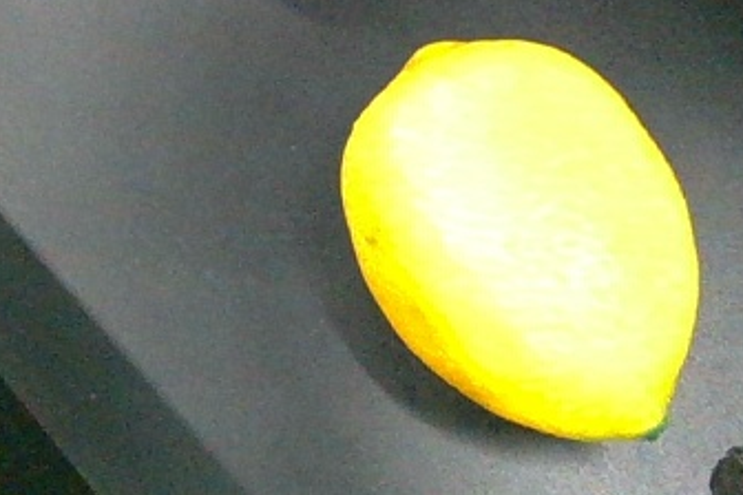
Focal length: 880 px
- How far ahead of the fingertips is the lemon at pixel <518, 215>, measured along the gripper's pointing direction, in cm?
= 6.5
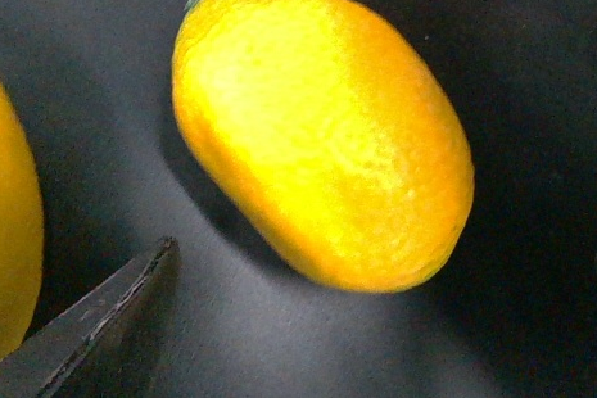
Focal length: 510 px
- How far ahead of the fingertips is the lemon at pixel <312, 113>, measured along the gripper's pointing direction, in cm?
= 0.8
